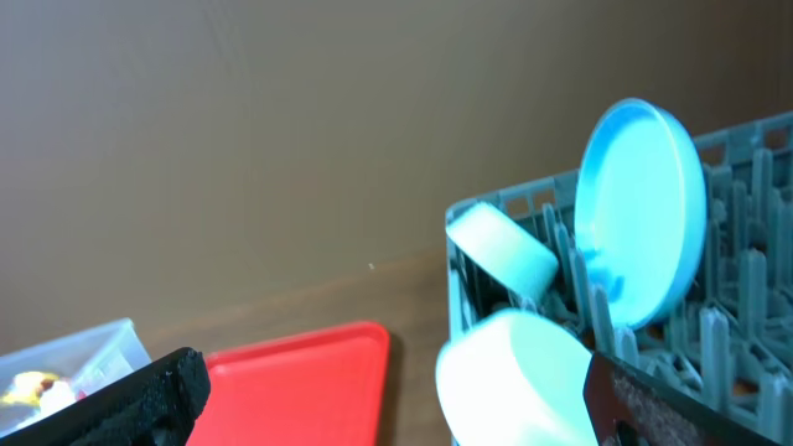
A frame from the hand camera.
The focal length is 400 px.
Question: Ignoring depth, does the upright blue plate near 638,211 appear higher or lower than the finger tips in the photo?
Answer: The upright blue plate near 638,211 is higher in the photo.

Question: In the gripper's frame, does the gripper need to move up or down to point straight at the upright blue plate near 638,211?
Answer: Move the gripper down.

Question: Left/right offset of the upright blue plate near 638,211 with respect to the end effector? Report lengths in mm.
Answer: My estimate is 212 millimetres right.

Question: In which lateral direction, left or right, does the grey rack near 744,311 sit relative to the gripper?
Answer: I'm going with right.

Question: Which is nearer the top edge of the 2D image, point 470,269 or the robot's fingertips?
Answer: Point 470,269 is closer to the top edge than the robot's fingertips.

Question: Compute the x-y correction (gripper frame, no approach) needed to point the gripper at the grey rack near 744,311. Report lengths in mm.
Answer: Move the gripper 259 millimetres right and 112 millimetres down.

